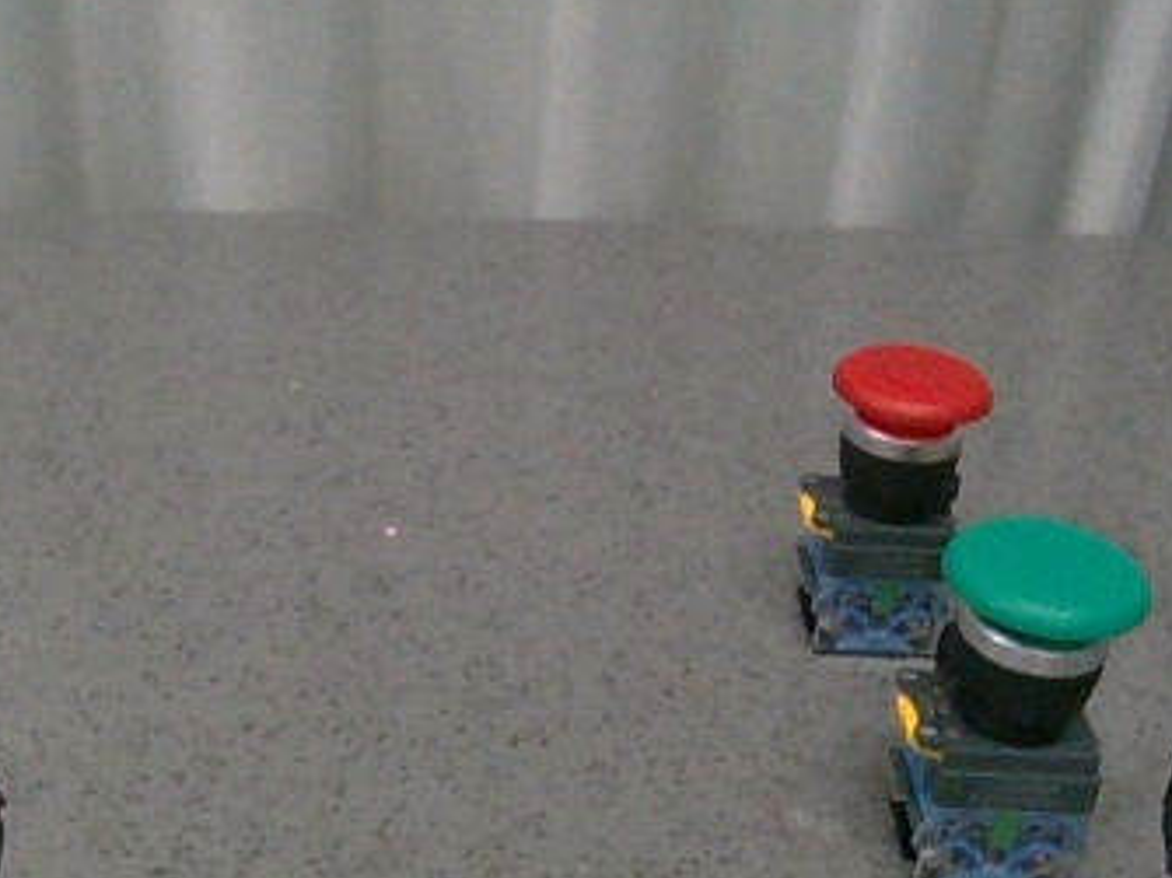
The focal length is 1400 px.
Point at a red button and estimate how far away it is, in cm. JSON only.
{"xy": [911, 390], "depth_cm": 34.0}
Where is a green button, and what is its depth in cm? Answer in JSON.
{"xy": [1044, 578], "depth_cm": 25.8}
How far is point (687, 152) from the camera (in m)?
0.668
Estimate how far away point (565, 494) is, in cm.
43.6
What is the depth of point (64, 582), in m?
0.388
